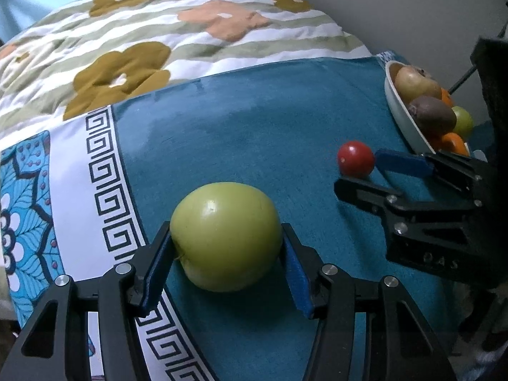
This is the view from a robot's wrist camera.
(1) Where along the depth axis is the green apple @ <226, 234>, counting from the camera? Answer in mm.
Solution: 81 mm
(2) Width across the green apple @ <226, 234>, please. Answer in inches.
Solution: 1.9 in
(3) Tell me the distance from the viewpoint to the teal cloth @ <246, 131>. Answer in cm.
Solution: 16.7 cm
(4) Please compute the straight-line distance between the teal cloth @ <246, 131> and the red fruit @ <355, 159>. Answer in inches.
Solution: 3.4 in
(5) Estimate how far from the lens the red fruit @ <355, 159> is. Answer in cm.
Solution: 14.3 cm
